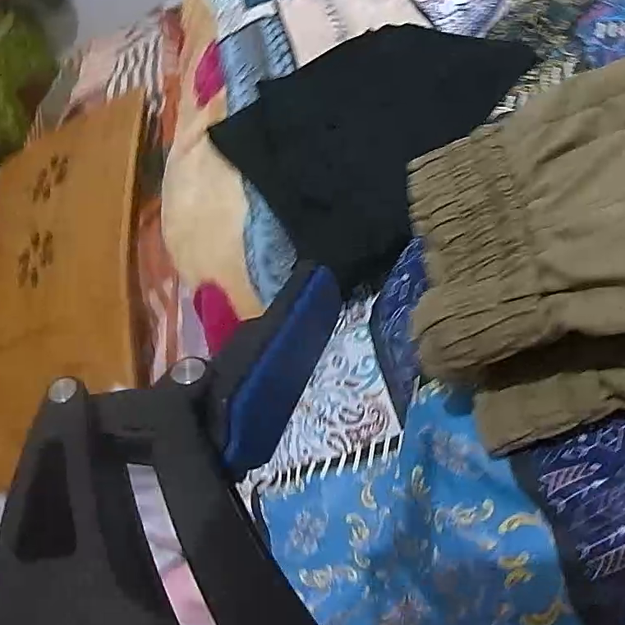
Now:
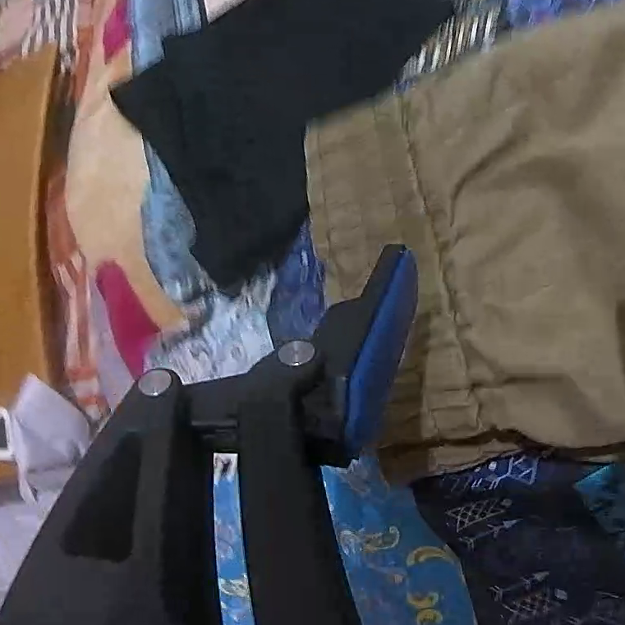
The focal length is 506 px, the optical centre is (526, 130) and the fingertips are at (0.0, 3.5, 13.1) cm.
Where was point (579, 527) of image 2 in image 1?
out of view
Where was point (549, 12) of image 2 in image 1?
[623, 54]
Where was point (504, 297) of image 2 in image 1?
[596, 290]
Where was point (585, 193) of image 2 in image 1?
out of view
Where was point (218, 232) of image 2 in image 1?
[318, 255]
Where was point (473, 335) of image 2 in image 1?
[565, 327]
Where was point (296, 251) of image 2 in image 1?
[396, 270]
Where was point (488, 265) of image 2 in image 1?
[580, 270]
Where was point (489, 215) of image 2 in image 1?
[581, 227]
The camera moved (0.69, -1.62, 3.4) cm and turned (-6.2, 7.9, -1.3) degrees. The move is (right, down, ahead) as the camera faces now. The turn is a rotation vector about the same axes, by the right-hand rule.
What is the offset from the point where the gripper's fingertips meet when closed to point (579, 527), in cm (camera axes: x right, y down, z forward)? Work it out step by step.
In image 1: out of view, so can't triangulate
Estimated depth ≈ 11.8 cm
Right of the camera ≈ 1.6 cm
Down from the camera ≈ 12.1 cm
Offset = (right, down, depth) − fingertips = (1.6, 12.1, 11.8) − (0.0, 3.5, 13.1) = (1.6, 8.6, -1.3) cm
Would closing now pinch that exact spot? no
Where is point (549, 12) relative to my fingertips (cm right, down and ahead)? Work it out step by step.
In image 1: (623, 54)
Lens distortion: small
Without the rotation = (623, 54) rotated by (6.2, -7.9, 1.3) degrees = (556, 0)
Shift in y = 0 − 12 = -12 px
Pixels from centre = 0 − 130 = -130 px
Depth = (focal length × move down − pixels from centre × move ahead) ÷ shift = (506 × (-1.62) − (-130) × 3.4) ÷ (-12) = (-819.72 − (-442)) ÷ (-12) = -377.72 ÷ (-12) = 31.5 cm
Right of the camera ≈ 1.4 cm
Down from the camera ≈ -7.5 cm
Offset = (right, down, depth) − fingertips = (1.4, -7.5, 31.5) − (0.0, 3.5, 13.1) = (1.4, -11.0, 18.4) cm
Would closing now pinch that exact spot? no
